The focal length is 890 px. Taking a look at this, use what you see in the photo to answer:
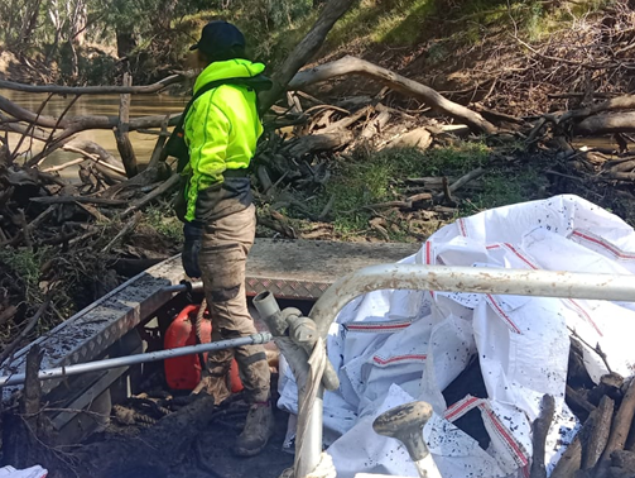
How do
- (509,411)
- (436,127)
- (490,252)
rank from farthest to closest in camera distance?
(436,127) > (490,252) > (509,411)

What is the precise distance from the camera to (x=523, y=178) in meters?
8.30

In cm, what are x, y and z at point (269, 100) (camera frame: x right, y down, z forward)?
(-34, -98, 634)

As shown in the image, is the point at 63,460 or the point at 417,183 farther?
the point at 417,183

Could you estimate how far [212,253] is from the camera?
14.2 feet

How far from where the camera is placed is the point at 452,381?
3.72 metres

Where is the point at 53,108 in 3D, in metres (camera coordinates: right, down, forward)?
(-5.70, -2.83, 19.69)

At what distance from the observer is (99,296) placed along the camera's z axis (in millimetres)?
5514

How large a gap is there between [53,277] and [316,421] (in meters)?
4.18

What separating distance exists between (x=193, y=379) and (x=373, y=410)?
1565 mm

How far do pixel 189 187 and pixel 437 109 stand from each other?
22.2 ft

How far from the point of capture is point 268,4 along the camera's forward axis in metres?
26.0

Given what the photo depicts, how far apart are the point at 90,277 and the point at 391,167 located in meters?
3.90

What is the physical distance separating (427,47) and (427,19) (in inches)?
57.9

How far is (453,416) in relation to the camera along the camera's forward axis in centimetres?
342

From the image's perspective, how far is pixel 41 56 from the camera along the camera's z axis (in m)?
26.7

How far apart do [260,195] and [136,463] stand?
395cm

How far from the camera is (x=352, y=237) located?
21.9 feet

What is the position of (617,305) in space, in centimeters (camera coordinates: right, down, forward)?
(132, 29, 385)

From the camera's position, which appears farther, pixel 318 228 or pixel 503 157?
pixel 503 157

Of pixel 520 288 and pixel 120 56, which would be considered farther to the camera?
pixel 120 56

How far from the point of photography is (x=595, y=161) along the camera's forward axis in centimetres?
863

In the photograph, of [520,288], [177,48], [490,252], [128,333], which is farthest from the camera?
[177,48]
